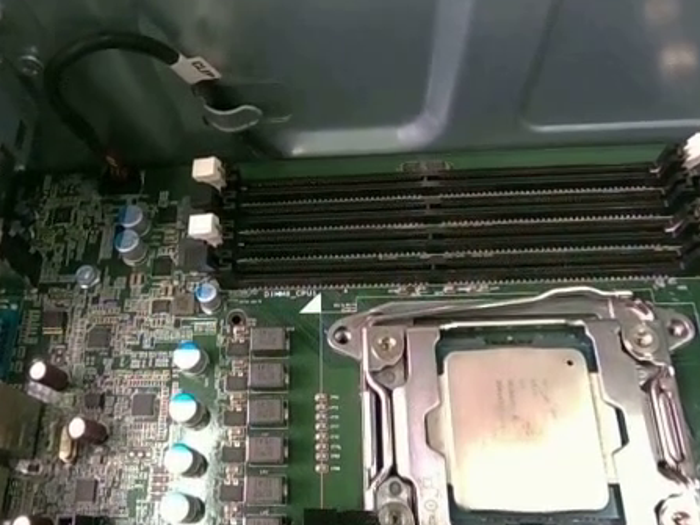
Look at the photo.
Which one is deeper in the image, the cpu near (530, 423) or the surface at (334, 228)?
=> The surface at (334, 228)
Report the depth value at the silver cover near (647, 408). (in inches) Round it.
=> 7 in
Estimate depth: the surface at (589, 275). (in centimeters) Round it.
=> 19 cm
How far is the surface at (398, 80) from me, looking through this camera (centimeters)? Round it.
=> 18 cm
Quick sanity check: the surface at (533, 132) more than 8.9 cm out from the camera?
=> Yes
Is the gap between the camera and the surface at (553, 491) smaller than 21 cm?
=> Yes
